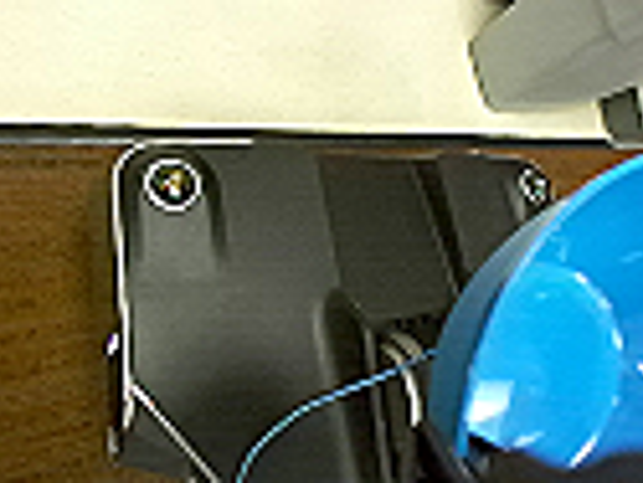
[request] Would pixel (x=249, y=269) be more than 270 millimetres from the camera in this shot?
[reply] Yes.
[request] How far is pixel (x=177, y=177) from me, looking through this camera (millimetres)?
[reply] Approx. 490 millimetres.
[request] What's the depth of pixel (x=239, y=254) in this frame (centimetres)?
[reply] Approx. 50.2 centimetres.
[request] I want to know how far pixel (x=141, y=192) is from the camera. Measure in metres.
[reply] Approx. 0.482 metres.
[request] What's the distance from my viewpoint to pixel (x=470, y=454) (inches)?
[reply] Approx. 5.3 inches.
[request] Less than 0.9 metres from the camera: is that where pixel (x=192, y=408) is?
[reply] Yes.
